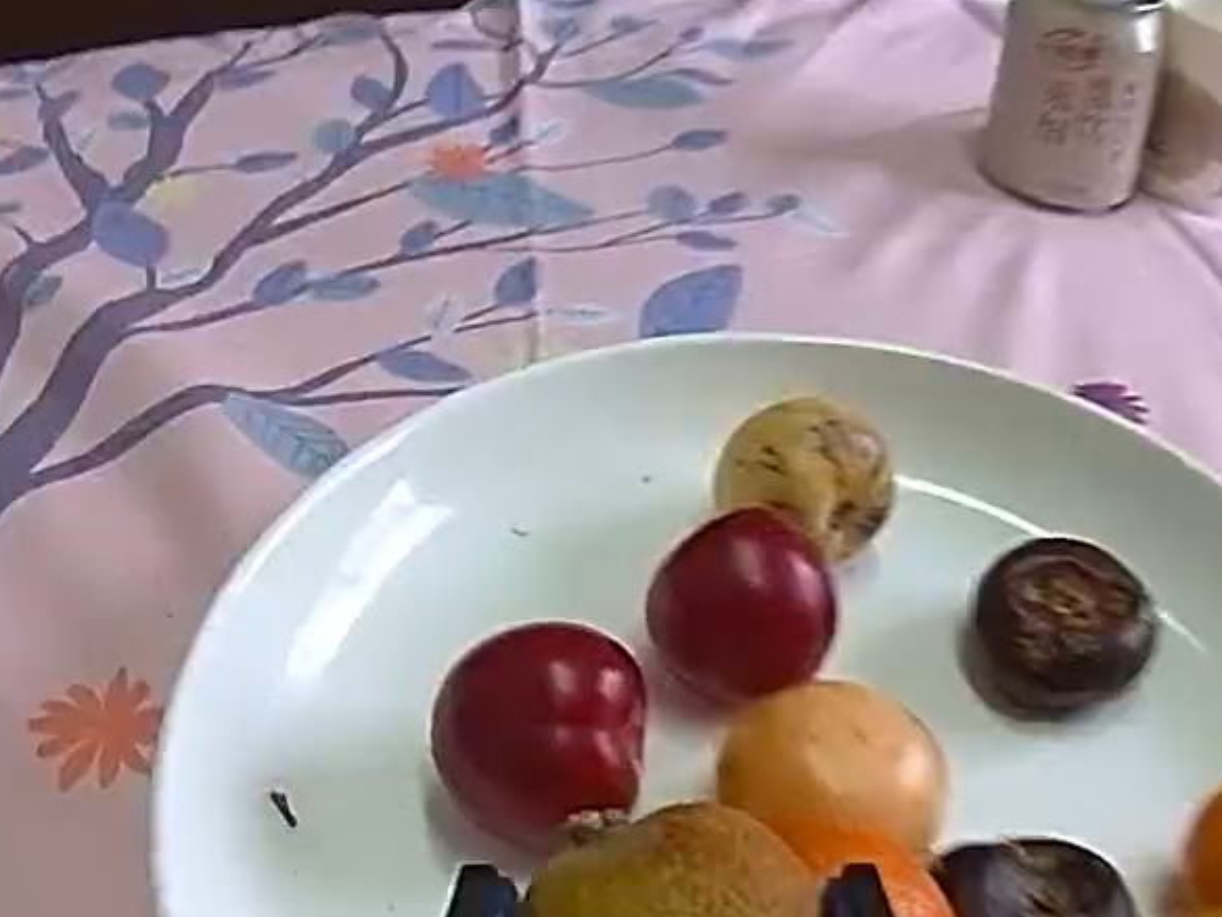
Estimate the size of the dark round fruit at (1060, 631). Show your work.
Real span ≈ 4.0 cm
Edge pixels: (1060, 539), (1060, 717)
Apparent span = 717 - 539 = 178 px
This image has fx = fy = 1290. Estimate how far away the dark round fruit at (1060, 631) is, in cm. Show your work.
Distance = focal length * real span / apparent span = 1290 * 4.0 / 178 = 29.0 cm
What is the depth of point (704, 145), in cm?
49.0
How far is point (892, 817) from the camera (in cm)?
22.4
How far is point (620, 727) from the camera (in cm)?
22.8
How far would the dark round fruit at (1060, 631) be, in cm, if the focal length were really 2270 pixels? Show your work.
Distance = focal length * real span / apparent span = 2270 * 4.0 / 178 = 51.0 cm
